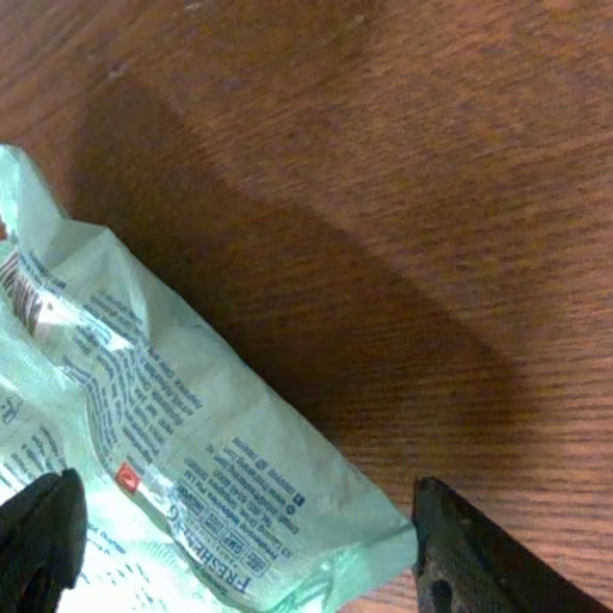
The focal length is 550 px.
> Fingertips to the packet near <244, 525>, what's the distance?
0.8 centimetres.
